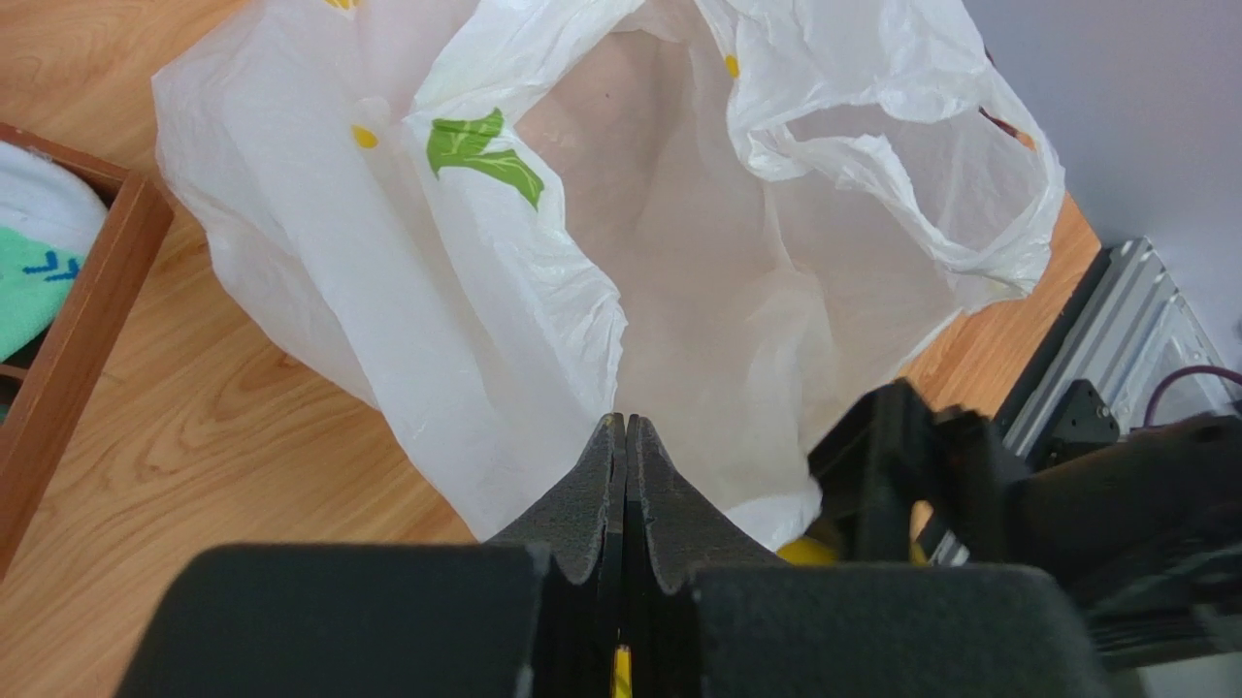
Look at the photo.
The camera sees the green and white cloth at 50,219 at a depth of 26.1 centimeters.
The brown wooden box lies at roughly 24.6 centimeters from the camera.
